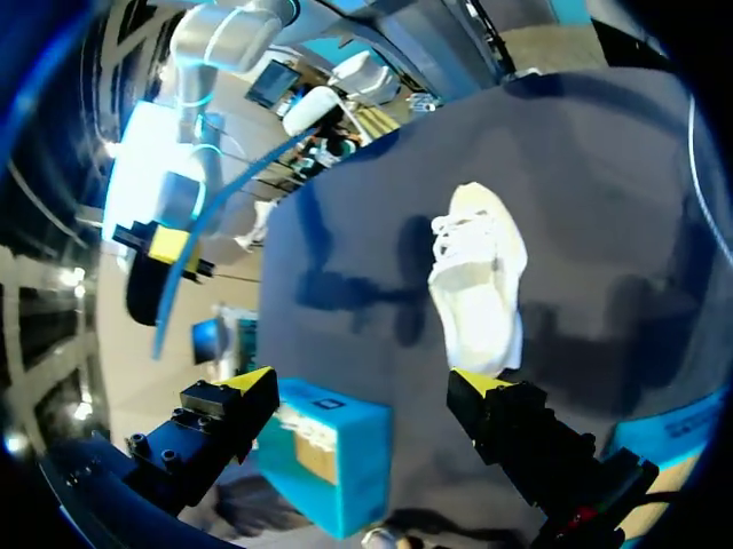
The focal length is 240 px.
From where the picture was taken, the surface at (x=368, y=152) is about 58.7 centimetres away.
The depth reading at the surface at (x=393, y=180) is 51.0 centimetres.
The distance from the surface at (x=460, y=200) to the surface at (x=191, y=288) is 224.2 centimetres.
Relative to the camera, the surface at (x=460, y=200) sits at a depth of 32.1 centimetres.
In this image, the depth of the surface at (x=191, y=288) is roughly 177.9 centimetres.
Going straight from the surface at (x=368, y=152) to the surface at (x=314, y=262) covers 34.0 centimetres.
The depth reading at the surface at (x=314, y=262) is 67.2 centimetres.
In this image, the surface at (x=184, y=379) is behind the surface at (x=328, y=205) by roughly 103.7 centimetres.
